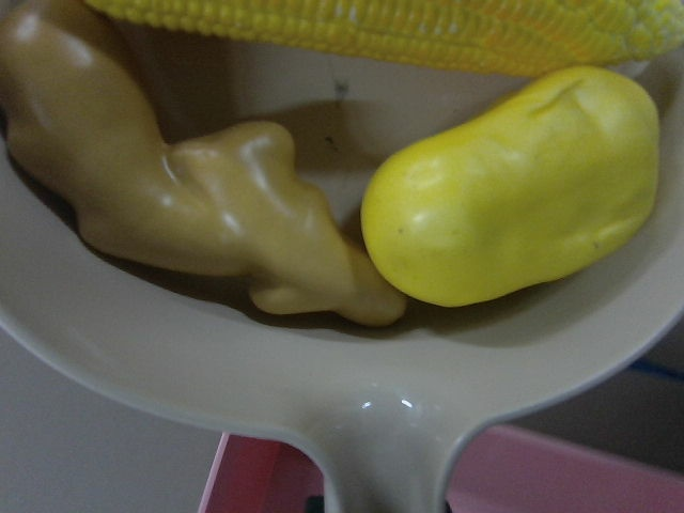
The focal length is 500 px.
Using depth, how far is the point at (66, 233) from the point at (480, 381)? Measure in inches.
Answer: 4.5
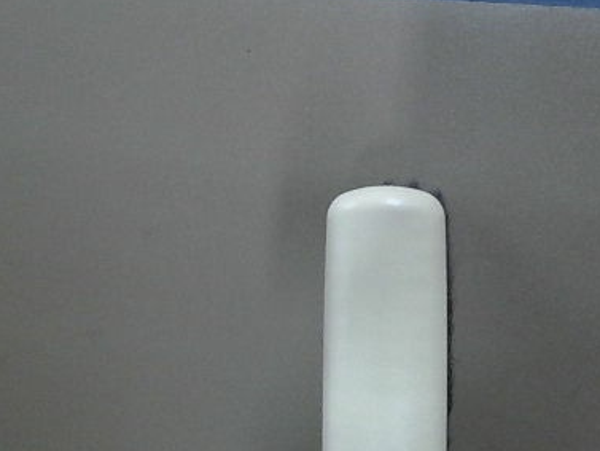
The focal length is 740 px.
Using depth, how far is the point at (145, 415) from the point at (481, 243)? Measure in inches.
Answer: 6.0
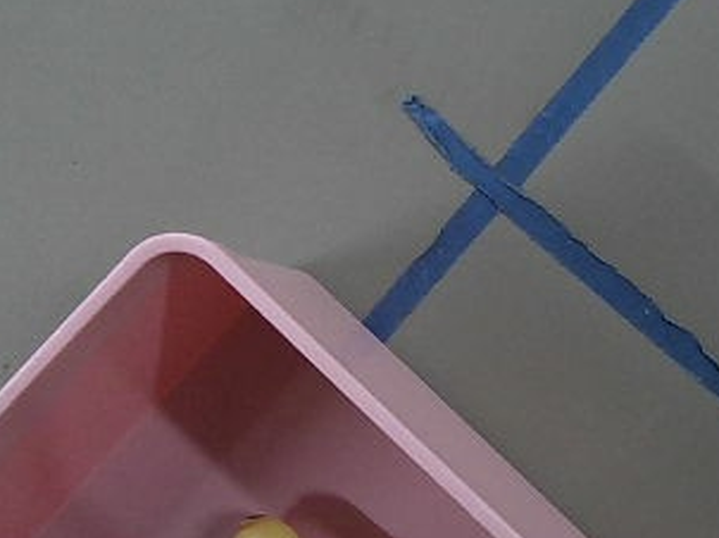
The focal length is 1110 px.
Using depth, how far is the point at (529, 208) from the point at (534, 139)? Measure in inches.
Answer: 0.8
